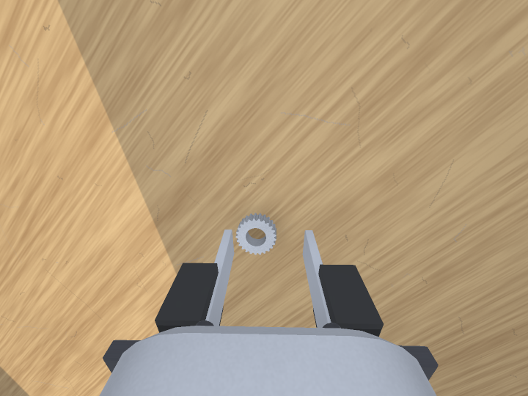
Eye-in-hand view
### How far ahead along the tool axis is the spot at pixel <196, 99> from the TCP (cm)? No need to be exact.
4 cm.

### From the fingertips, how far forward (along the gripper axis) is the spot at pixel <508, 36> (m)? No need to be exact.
0.03 m.

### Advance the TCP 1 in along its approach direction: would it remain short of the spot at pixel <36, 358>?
No.

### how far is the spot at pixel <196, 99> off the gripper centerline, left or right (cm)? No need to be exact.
4 cm to the left.

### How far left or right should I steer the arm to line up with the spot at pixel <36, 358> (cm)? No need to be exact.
22 cm to the left.

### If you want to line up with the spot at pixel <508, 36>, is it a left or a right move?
Right.

